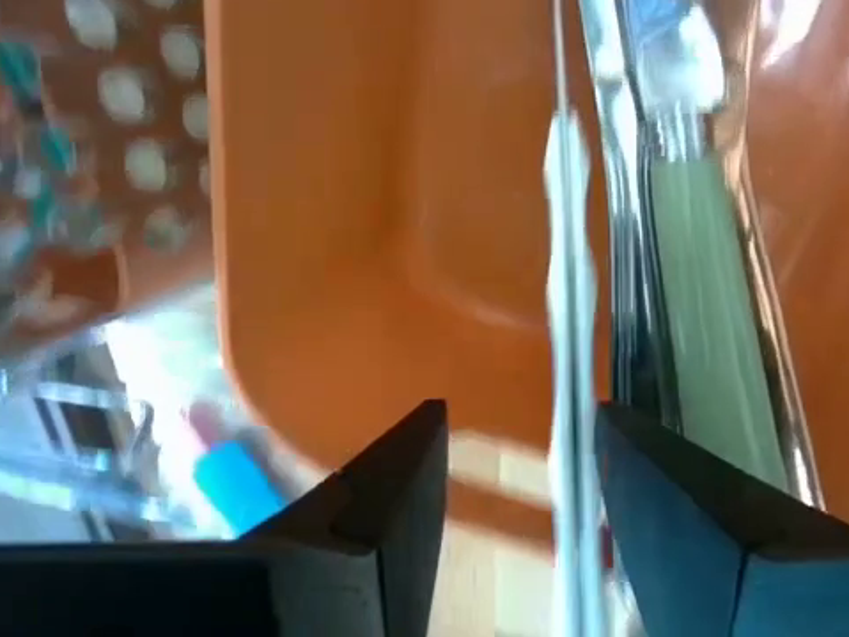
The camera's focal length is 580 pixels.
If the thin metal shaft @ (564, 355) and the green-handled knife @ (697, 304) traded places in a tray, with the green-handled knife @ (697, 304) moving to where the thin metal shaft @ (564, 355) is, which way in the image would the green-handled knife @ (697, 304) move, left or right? left
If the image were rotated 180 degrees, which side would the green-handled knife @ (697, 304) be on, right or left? left
